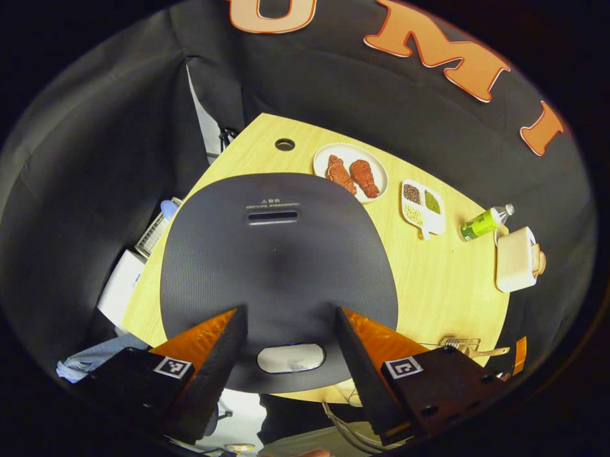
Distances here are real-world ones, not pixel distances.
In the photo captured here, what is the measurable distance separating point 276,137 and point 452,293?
680mm

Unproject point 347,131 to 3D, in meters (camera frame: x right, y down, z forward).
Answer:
(0.141, -0.353, 0.573)

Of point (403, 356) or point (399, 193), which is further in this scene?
point (399, 193)

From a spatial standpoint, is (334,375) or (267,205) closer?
(334,375)

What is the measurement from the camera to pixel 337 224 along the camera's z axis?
208 mm

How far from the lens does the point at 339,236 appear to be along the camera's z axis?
20.2cm

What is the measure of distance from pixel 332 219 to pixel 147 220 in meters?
1.03

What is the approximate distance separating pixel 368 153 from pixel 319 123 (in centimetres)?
21.5

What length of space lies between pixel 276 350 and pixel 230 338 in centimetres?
6.0

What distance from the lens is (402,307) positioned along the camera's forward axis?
1.155 feet

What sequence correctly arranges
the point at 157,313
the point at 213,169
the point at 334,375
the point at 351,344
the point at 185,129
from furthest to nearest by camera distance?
the point at 185,129 > the point at 213,169 > the point at 157,313 > the point at 334,375 > the point at 351,344

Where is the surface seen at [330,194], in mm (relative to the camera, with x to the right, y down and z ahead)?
(29, -44, 227)

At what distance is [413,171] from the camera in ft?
1.82

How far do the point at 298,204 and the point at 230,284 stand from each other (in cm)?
11.4

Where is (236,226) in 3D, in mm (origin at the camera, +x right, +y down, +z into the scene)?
(-67, -3, 188)

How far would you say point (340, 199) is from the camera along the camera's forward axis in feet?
0.74

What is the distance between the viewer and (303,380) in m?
0.13

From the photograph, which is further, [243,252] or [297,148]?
[297,148]

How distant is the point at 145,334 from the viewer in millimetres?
229

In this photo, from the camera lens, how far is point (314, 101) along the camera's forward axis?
51.0 centimetres

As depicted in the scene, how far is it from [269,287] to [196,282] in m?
0.07

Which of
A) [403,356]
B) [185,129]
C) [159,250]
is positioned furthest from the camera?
[185,129]

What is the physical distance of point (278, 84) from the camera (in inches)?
19.44
